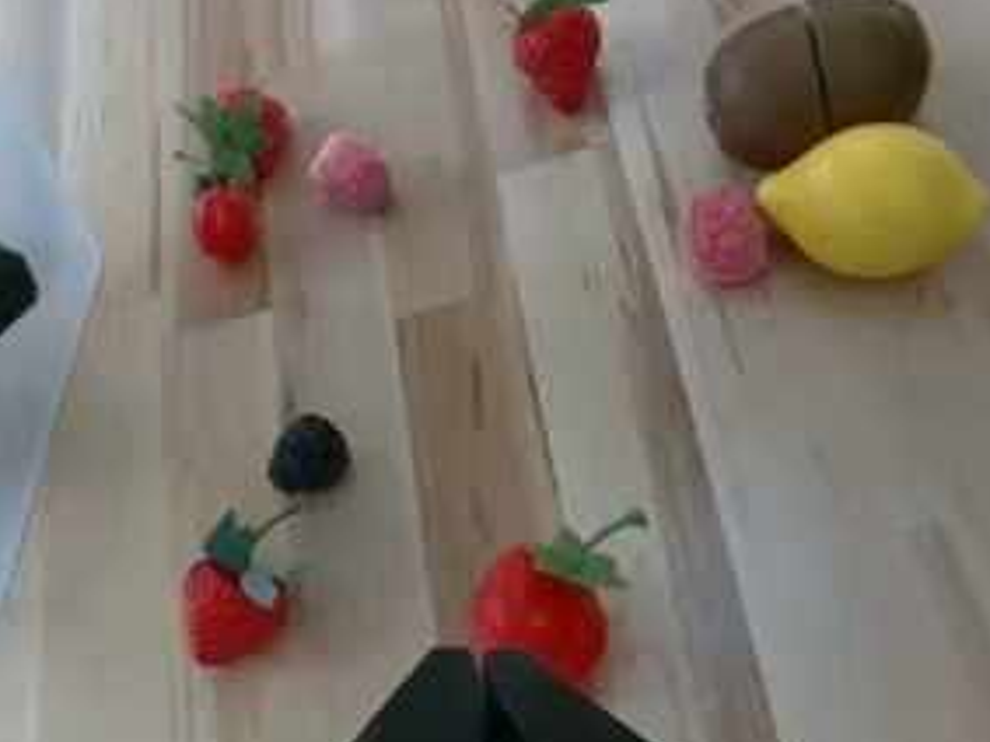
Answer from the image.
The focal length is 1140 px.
The dark berry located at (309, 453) is the goal: which vertical direction on screen gets the kiwi there? -> down
To bring the kiwi to the dark berry, is the motion to the right or to the left in the image? -> left
In the image, should the strawberry located at (232, 593) move up or down to reach the dark berry? -> up
Compared to the strawberry located at (232, 593), is the kiwi more to the left or to the right in this photo? -> right
Can you tell me if the kiwi is too wide for a gripper that opens to 2 inches? True or false? -> False.
